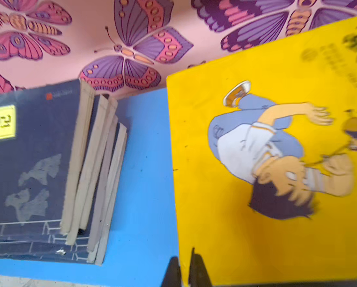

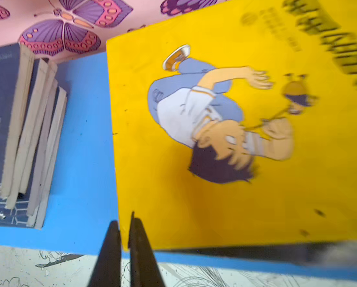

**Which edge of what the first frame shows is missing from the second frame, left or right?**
Left

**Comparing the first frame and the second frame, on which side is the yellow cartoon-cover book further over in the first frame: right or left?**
Right

